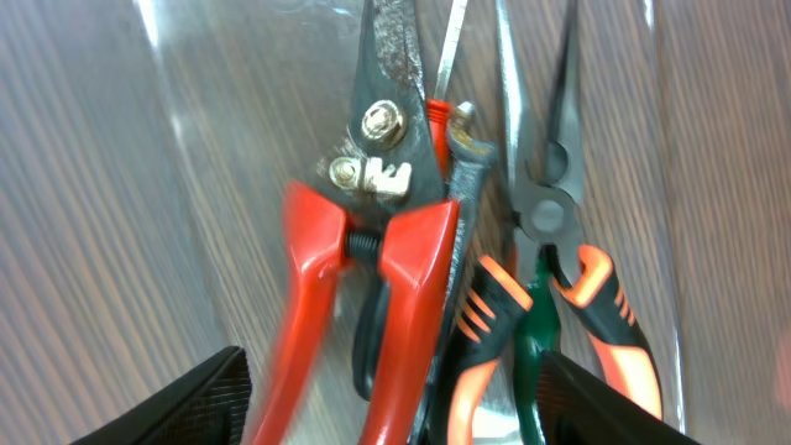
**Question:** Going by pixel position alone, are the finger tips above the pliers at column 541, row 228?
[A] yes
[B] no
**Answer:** B

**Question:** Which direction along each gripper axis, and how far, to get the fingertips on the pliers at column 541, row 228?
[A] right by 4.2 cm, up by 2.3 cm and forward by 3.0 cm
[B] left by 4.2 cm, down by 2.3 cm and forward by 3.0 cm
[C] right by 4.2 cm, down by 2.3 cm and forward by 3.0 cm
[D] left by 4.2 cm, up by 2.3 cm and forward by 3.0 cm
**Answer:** A

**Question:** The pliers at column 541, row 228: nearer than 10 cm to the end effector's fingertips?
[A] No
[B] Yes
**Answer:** B

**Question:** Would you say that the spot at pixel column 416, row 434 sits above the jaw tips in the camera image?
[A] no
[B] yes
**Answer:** A

